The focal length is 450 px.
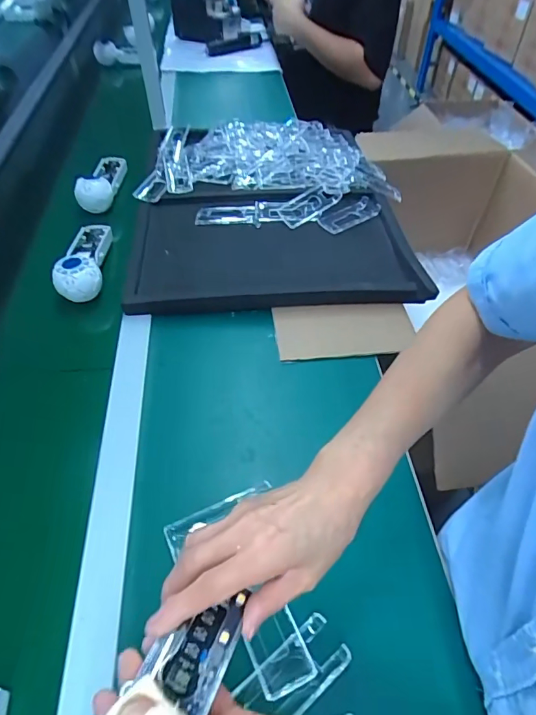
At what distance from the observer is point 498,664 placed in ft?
1.01

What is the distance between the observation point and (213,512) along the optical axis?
44.1 centimetres

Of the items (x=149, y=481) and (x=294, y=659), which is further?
(x=149, y=481)

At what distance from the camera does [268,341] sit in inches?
24.07

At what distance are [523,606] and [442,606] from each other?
5.84 inches

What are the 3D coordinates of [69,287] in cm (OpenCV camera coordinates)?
(-28.1, -9.9, 63.6)

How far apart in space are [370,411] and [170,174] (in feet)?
2.34

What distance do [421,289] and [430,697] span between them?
47.0 cm

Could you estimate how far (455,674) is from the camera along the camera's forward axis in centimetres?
36.6

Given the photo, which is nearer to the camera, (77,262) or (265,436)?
(265,436)

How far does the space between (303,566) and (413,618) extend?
0.594 feet

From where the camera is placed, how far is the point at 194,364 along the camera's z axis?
0.57m

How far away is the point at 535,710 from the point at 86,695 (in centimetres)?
31.2

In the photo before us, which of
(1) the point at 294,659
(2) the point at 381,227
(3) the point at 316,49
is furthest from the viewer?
(3) the point at 316,49

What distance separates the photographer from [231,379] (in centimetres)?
55.8

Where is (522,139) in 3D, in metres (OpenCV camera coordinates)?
(1.071, -0.918, 1.893)

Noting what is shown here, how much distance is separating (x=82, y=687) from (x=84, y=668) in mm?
13

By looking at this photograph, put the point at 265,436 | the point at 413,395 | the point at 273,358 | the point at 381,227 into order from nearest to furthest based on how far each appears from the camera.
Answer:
the point at 413,395 → the point at 265,436 → the point at 273,358 → the point at 381,227

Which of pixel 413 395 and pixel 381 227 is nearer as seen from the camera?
pixel 413 395

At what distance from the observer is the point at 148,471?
1.521 ft

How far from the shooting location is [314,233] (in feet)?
2.45

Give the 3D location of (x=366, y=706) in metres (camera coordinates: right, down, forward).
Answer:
(0.077, 0.273, 0.351)

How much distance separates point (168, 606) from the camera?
0.27m
